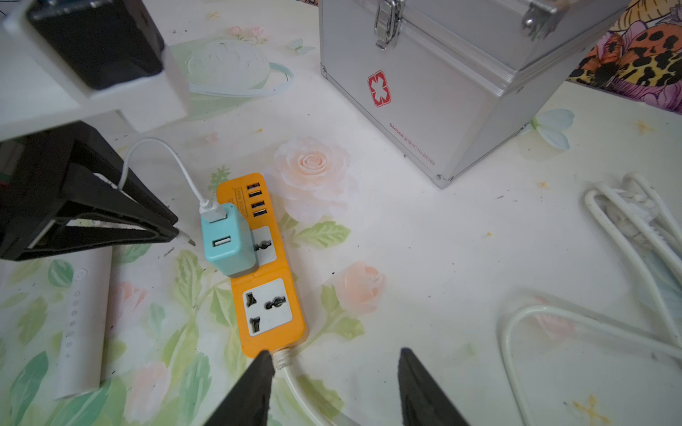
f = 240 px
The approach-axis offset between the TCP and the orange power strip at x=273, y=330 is 6.7 centimetres.
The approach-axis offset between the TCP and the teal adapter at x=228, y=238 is 8.8 centimetres.
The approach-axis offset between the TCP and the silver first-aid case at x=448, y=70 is 17.3 centimetres.
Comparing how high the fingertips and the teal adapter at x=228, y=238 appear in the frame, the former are lower.
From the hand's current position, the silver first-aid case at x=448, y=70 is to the right.
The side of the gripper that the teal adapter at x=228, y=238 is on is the left.
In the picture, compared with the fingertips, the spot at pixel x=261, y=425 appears lower.
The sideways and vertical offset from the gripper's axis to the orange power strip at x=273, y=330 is 4.8 centimetres left and 6.4 centimetres down.
